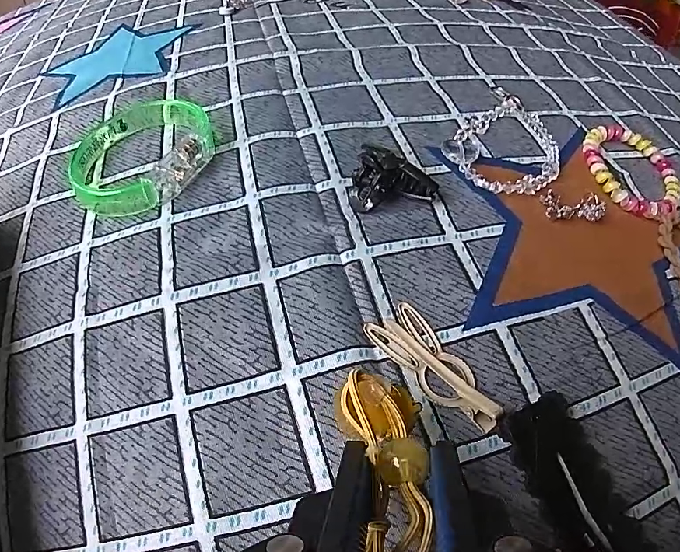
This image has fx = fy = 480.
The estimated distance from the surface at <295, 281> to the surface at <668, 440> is 15.4cm.
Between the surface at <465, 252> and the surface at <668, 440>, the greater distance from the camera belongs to the surface at <465, 252>.
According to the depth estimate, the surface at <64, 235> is 19.7cm from the camera.
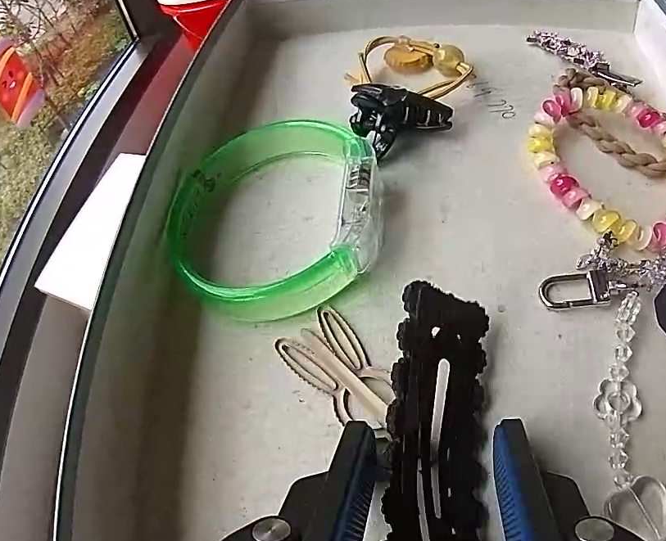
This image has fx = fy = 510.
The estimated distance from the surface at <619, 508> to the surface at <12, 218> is 96.1cm.
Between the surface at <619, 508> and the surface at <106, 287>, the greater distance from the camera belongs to the surface at <106, 287>.
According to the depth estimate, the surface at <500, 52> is 20.9cm from the camera.
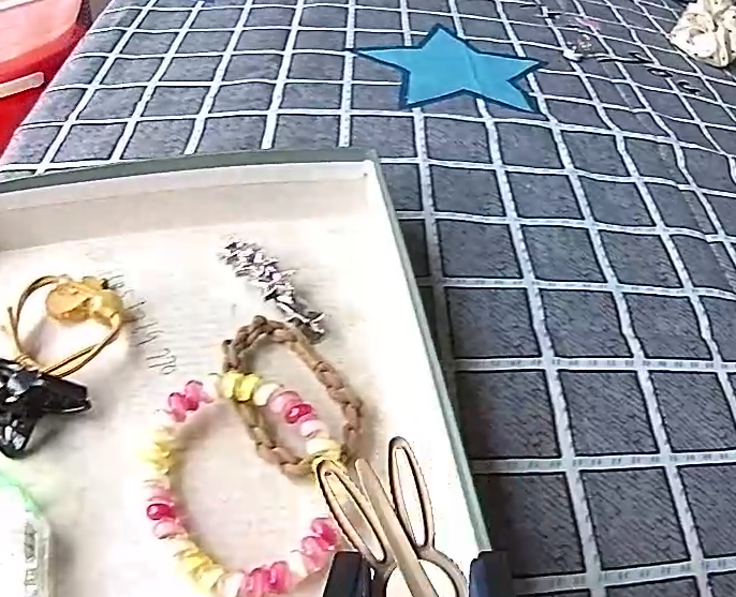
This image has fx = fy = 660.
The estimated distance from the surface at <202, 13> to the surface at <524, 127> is 26.4cm.
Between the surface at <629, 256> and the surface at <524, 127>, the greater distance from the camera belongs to the surface at <524, 127>.
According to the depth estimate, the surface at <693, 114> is 41.0cm from the camera.
